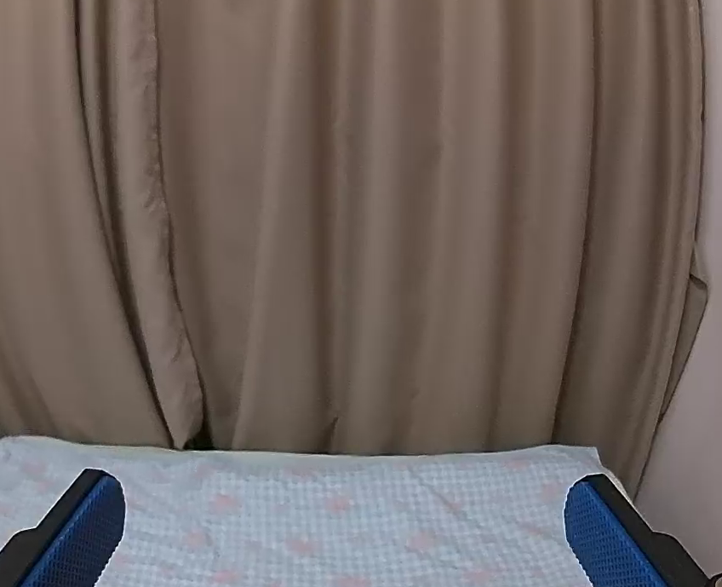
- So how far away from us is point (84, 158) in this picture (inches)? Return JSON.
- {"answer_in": 33}
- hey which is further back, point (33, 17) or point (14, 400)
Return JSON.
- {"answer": "point (14, 400)"}
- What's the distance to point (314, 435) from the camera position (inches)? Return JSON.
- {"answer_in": 44}
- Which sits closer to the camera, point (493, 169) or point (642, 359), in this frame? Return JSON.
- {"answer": "point (493, 169)"}
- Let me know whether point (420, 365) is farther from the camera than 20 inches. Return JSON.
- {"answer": true}
